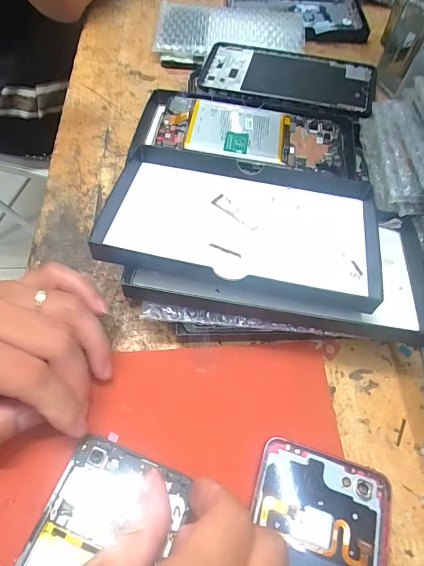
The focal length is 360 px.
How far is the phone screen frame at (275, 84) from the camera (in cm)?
32.3
